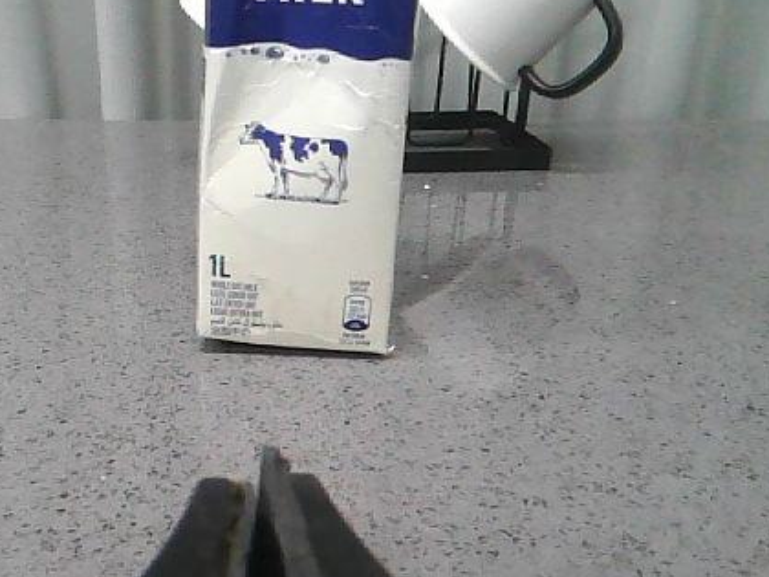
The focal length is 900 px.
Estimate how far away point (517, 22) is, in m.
0.54
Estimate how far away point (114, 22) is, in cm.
72.8
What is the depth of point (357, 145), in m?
0.31
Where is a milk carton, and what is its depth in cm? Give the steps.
Location: (310, 10)
Endpoints: (202, 129), (402, 143)
Size in pixels = √((402 - 202)² + (143 - 129)²) = 200 px
Physical size ≈ 7.1 cm
Distance from the camera = focal length × physical size / size in pixels = 900 × 7.1 / 200 = 31.9 cm
